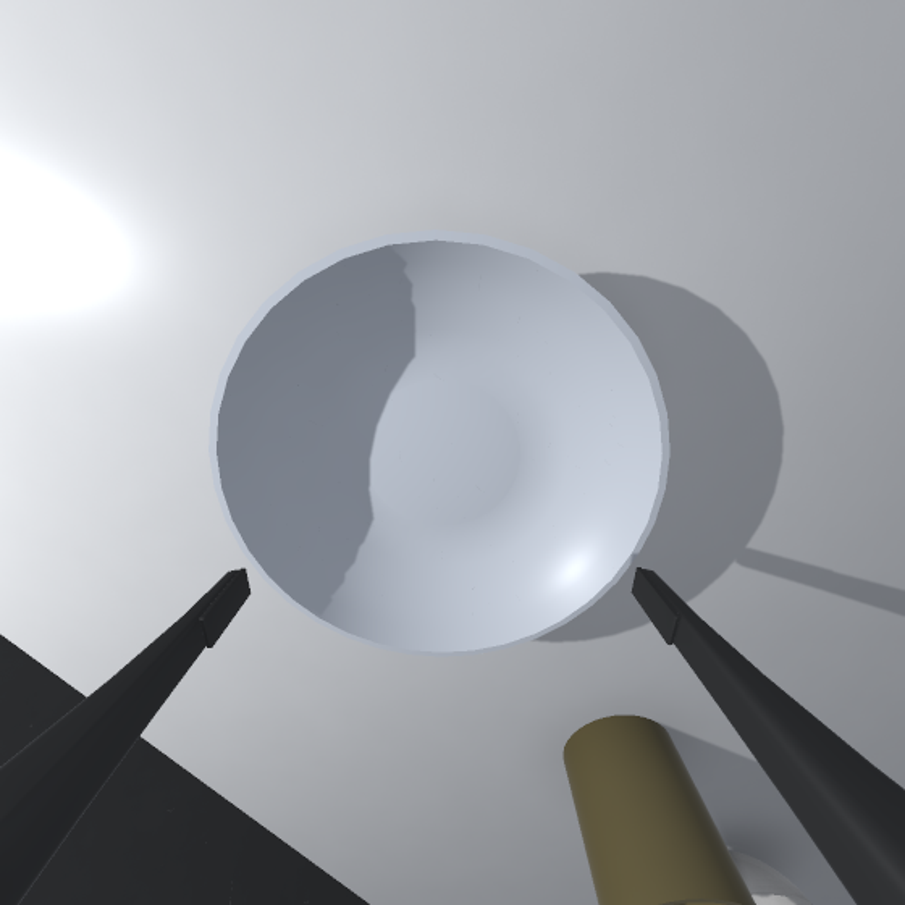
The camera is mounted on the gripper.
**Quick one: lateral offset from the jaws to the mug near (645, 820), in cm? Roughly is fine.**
11cm right

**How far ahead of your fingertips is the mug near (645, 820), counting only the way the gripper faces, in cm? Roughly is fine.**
5cm

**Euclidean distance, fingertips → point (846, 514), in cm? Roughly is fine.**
24cm

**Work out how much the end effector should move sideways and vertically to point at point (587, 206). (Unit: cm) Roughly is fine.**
6cm right, then 10cm up

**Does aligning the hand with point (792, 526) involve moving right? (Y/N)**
Y

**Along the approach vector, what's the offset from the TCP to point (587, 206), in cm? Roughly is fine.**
10cm

